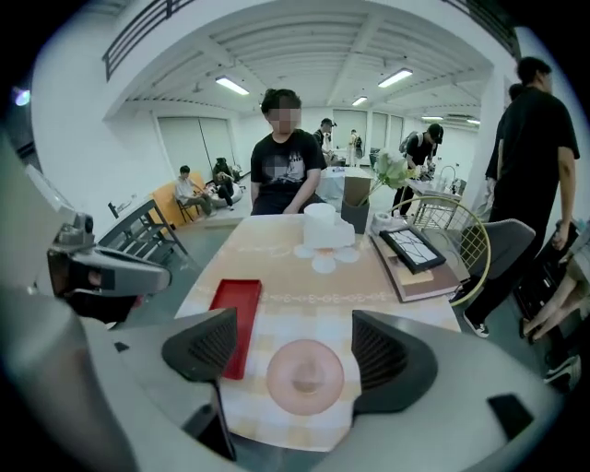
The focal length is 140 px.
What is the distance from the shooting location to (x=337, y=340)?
19.6 centimetres

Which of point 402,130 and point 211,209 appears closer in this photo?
point 211,209

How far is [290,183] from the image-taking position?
838 mm

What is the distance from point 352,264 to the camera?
32.3cm

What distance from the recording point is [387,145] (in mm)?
4231

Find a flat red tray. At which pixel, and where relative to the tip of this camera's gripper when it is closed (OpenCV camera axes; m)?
(243, 309), offset (-0.097, 0.089, 0.148)

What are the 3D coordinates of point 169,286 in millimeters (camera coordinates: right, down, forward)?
(-1259, 474, 1067)

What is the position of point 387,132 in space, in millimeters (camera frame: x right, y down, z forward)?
(3507, -4061, 3960)

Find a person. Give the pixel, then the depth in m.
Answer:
(287, 167), 0.806 m

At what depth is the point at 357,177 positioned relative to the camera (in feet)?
1.26

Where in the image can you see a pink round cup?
(306, 376)

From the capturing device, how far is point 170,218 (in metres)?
2.08

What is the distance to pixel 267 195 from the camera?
89.0 cm

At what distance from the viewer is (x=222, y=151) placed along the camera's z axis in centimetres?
362.2

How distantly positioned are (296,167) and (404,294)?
32.56 inches

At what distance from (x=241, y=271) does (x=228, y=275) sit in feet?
0.12

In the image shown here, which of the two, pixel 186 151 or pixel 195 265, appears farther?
pixel 186 151

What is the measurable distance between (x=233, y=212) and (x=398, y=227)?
2.74 metres

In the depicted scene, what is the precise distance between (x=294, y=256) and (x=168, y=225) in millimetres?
1532

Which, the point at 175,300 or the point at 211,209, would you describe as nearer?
the point at 175,300
